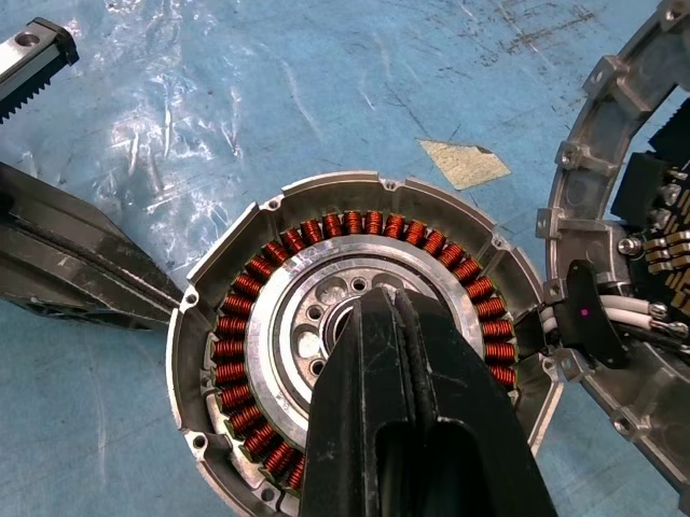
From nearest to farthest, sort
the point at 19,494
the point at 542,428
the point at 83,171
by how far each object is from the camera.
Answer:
1. the point at 542,428
2. the point at 19,494
3. the point at 83,171

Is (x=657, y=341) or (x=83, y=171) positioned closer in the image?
(x=657, y=341)

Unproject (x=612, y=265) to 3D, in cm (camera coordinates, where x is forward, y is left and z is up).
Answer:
(9.3, -6.0, -0.1)

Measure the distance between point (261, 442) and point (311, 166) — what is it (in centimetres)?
10.6

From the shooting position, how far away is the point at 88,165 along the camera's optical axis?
16.7cm

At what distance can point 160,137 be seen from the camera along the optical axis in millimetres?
174

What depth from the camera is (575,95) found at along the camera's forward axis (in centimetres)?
18.9

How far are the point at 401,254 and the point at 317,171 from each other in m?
0.06

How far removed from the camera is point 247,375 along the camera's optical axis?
0.11 meters

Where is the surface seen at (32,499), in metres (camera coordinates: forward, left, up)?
(0.117, 0.085, -0.066)

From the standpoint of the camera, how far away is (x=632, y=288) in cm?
9.1

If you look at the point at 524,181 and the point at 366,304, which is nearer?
the point at 366,304

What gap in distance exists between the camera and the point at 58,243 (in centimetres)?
12.1

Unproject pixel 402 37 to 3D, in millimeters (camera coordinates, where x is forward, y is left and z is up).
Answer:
(208, -30, 110)

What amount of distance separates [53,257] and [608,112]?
0.478 feet

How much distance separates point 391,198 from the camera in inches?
4.99

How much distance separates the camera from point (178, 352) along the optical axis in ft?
0.34

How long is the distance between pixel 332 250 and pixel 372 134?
77 mm

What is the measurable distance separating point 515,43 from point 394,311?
18.6 centimetres

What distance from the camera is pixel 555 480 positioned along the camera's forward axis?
0.395 feet

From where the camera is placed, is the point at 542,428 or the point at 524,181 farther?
the point at 524,181

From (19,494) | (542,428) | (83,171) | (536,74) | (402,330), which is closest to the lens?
(402,330)

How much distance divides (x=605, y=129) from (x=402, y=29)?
14.8 cm
